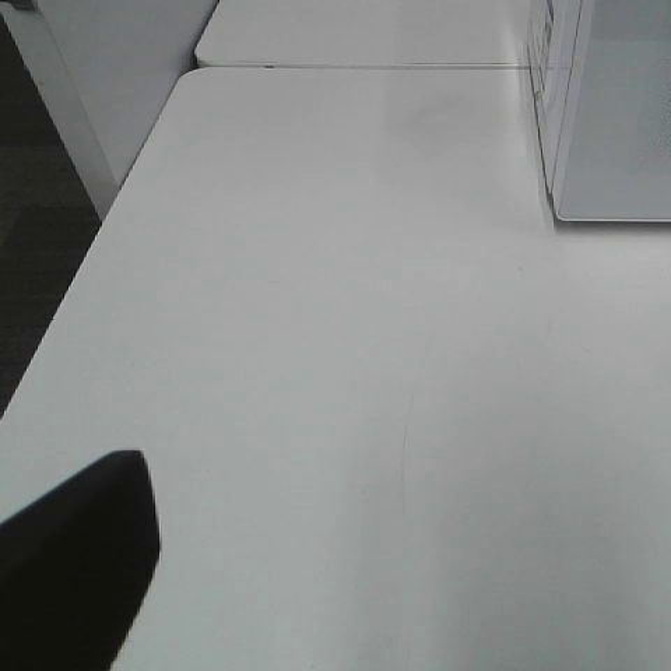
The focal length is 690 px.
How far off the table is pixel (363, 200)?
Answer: 0.0 inches.
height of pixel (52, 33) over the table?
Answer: 5.1 inches.
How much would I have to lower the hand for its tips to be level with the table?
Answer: 9.7 inches.
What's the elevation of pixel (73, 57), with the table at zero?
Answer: 4.1 inches.
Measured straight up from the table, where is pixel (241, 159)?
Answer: 0.0 inches.
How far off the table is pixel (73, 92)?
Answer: 3.3 inches.
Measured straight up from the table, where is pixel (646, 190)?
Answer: 1.5 inches.
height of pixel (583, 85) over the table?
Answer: 4.8 inches.
